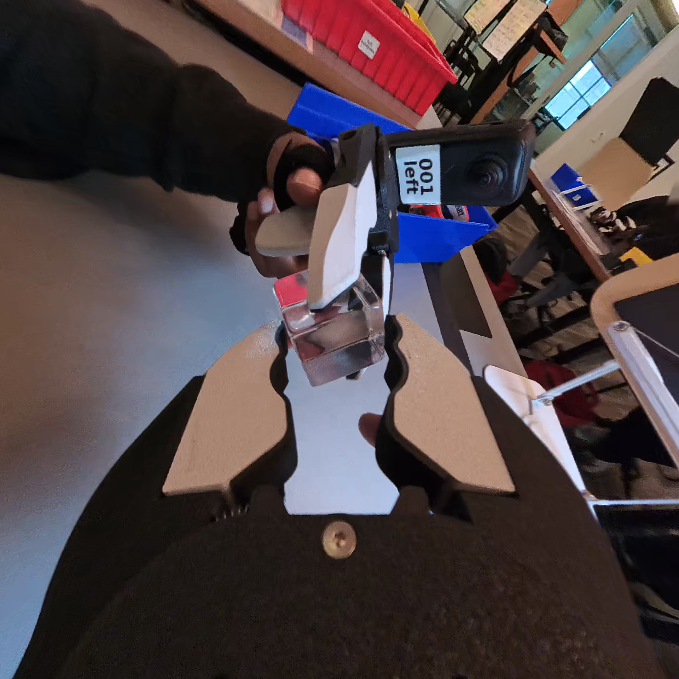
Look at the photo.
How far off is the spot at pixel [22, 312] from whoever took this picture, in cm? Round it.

Approx. 19 centimetres.

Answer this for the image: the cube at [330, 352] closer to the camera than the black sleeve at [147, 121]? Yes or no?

Yes.

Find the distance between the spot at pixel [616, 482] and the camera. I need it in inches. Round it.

Approx. 74 inches.

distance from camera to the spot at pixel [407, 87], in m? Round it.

Approx. 0.69 metres.

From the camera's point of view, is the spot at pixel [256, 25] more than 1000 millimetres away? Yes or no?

No.

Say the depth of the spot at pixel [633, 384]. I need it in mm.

Approx. 301 millimetres.

